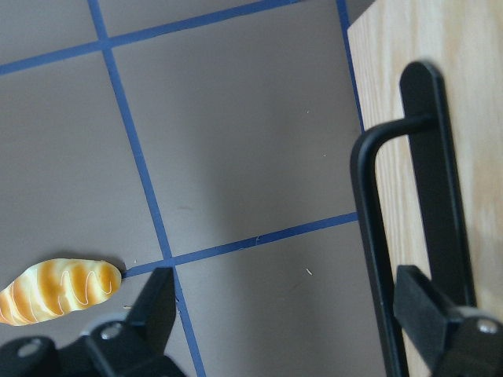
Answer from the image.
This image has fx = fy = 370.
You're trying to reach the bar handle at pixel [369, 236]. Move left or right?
Right, I think.
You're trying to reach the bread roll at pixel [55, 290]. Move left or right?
Left, I think.
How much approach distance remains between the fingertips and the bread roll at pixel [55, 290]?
Looks like 17.7 cm.
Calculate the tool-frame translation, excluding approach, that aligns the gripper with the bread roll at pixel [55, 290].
Go 21.3 cm left and 10.1 cm down.
